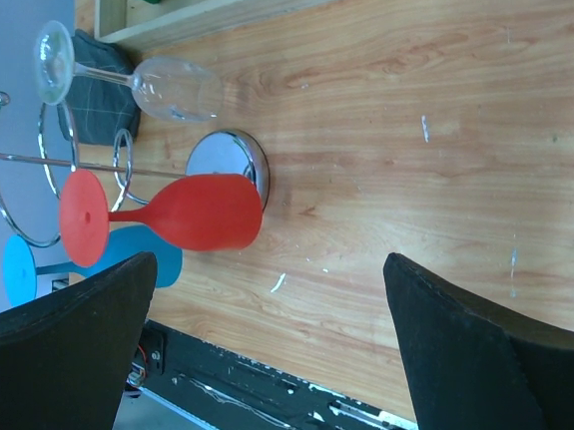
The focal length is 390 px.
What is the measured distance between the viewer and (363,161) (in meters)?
0.419

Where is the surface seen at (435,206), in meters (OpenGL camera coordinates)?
(0.144, 0.009, -0.376)

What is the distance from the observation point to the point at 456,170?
364 millimetres

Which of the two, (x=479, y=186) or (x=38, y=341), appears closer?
(x=38, y=341)

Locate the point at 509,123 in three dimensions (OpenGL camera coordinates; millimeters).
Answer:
(195, 80, -337)

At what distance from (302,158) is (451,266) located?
0.673ft

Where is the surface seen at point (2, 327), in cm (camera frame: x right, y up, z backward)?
(-5.7, -2.3, -7.7)

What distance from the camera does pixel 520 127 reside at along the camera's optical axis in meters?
0.332

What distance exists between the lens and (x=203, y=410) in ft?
1.876

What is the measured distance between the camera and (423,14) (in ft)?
1.242

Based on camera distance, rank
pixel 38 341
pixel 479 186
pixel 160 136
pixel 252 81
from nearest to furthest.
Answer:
1. pixel 38 341
2. pixel 479 186
3. pixel 252 81
4. pixel 160 136

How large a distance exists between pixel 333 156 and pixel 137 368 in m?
0.496

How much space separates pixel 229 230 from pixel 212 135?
7.90 inches

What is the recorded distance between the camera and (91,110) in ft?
2.232

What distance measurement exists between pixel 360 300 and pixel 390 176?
138 millimetres

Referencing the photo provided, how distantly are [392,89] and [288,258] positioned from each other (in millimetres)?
228

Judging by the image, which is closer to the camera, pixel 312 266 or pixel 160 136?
pixel 312 266

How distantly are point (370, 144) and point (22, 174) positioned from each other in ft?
2.432

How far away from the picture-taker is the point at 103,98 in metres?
0.661

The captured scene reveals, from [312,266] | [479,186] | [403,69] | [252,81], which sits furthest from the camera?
[252,81]

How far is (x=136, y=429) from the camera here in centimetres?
67.2

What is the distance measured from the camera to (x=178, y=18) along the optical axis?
0.517 metres

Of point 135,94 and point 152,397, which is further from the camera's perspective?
point 152,397
